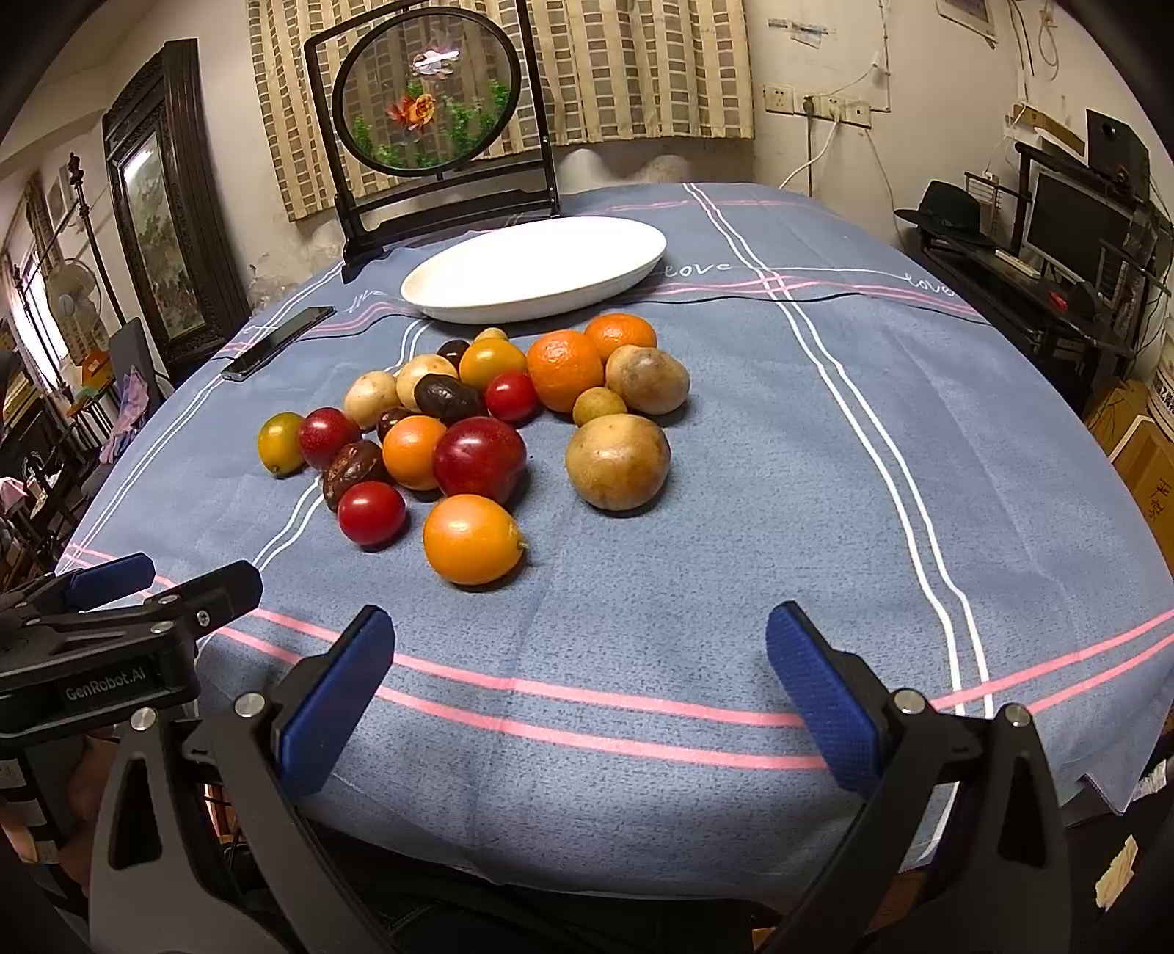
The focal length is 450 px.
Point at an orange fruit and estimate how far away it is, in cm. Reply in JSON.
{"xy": [474, 540], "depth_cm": 16.2}
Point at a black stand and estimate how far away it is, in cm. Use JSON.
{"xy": [434, 146], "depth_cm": 52.5}
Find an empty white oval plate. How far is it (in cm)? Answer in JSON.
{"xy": [536, 267], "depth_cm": 43.2}
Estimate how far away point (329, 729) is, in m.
0.068
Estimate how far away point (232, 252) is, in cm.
120.1
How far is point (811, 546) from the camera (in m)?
0.163
